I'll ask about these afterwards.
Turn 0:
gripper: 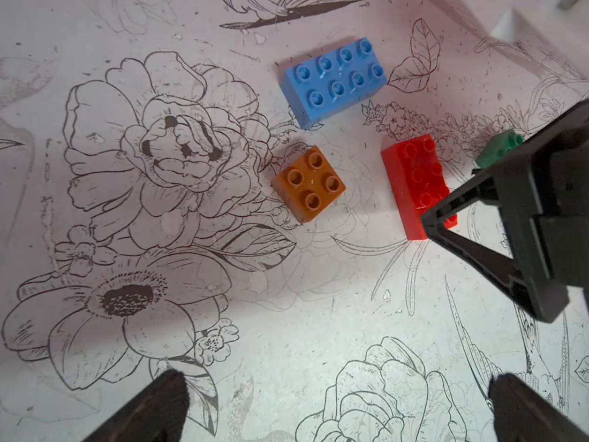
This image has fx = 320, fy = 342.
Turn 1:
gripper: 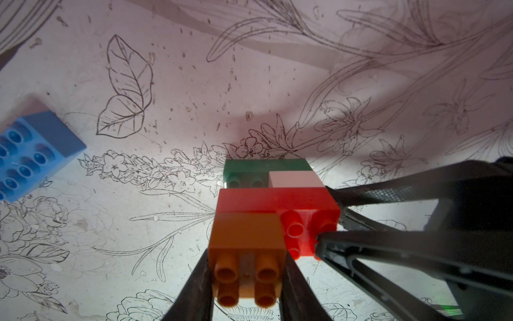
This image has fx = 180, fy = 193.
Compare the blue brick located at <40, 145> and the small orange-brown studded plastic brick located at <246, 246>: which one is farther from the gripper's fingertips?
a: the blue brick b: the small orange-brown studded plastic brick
a
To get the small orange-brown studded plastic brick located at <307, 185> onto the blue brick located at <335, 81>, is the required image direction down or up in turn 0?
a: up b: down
a
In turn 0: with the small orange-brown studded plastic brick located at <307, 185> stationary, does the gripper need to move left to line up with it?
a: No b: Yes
b
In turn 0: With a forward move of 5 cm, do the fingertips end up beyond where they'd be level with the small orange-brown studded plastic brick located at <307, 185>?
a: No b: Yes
a
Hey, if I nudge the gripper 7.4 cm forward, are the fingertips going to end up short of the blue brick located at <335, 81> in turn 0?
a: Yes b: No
a
